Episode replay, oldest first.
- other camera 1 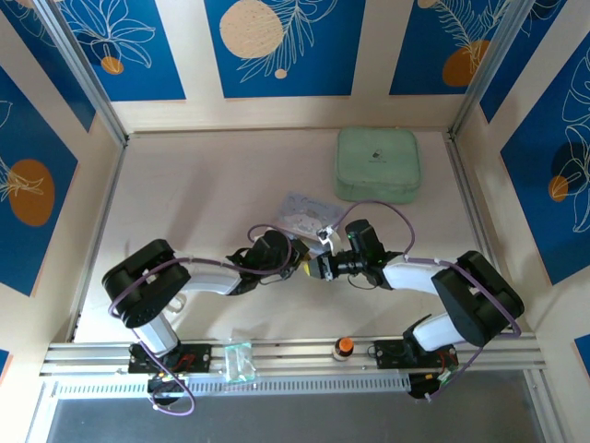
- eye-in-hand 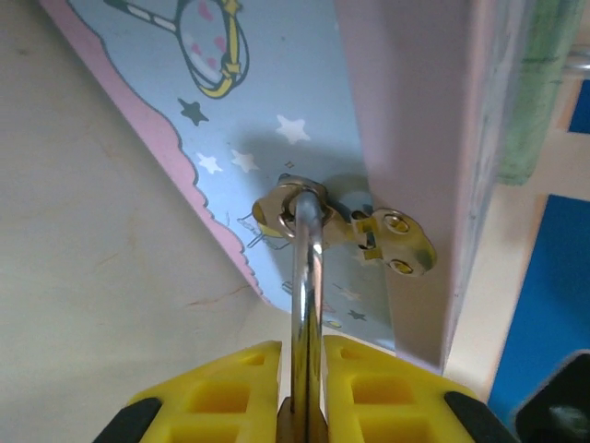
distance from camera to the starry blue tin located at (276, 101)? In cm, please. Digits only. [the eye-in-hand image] 6.4
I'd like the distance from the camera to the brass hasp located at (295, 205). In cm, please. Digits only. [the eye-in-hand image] 8.0
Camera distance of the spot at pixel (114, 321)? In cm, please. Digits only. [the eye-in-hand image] 10.5
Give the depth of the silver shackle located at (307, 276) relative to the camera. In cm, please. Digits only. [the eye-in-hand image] 7.4
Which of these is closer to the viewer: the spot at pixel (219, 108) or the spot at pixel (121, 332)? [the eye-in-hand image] spot at pixel (219, 108)
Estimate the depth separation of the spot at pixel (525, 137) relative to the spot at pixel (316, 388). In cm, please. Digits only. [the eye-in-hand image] 21.6
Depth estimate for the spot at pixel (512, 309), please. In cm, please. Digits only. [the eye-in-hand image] 56.2
